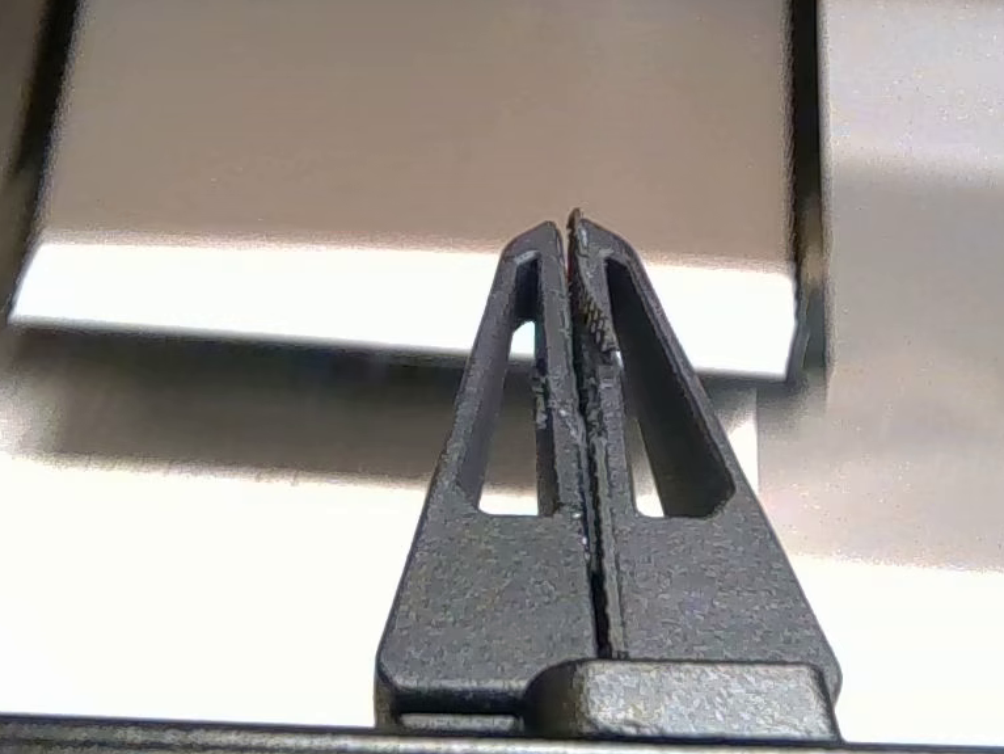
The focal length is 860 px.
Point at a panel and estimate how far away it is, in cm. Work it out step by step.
Pixel: (427, 47)
Edge pixels: (72, 79), (790, 97)
Span in the image = sqrt((790 - 72)**2 + (97 - 79)**2) = 718 px
True span ~ 20.2 cm
Depth = focal length * true span / span in the image = 860 * 20.2 / 718 = 24.2 cm
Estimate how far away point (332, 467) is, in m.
0.278
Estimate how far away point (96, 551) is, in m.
0.269
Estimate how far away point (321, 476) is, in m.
0.277
